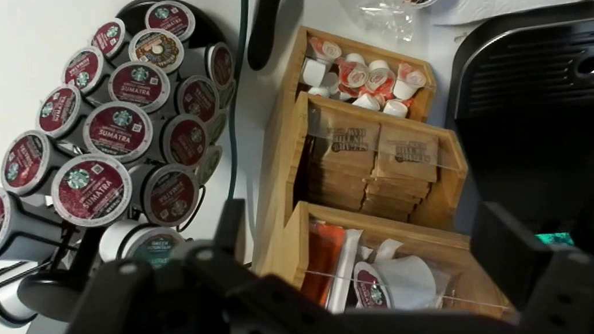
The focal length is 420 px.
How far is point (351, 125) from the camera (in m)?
0.418
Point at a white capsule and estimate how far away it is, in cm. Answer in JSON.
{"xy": [403, 281], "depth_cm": 30.9}
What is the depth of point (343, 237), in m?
0.324
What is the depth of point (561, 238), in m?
0.414
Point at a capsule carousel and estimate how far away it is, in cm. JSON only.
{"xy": [119, 127], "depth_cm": 32.8}
